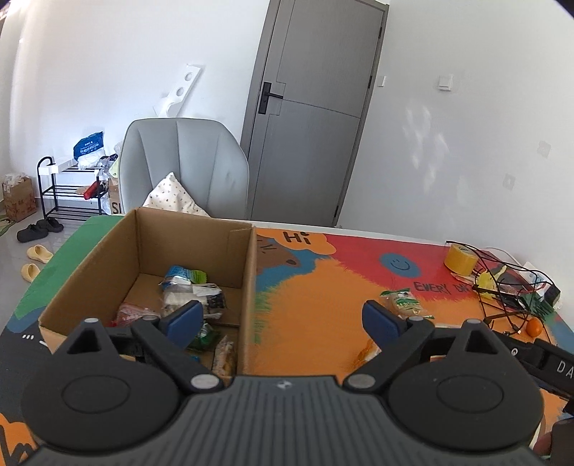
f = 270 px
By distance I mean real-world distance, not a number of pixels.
From the spot at pixel x=147, y=161 to the spot at pixel x=193, y=108 it is 107.4 cm.
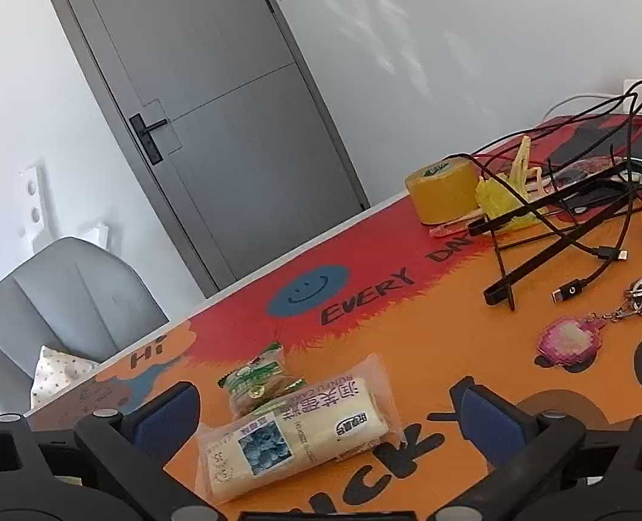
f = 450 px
From the spot at pixel x=476, y=339 to the spot at pixel x=575, y=331 it is 6.9 cm.
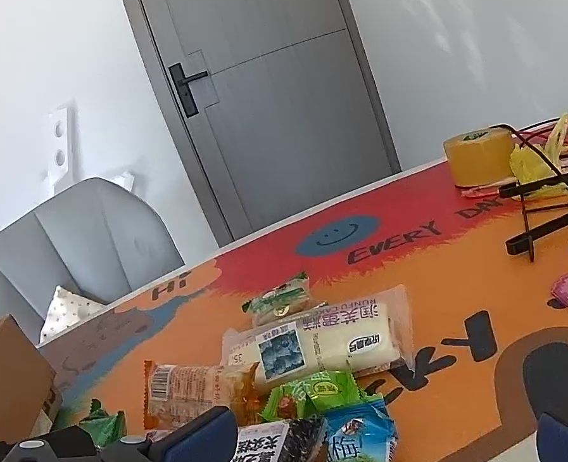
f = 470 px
From the spot at pixel x=506, y=287 to the spot at pixel x=494, y=274 it is 2.1 cm.
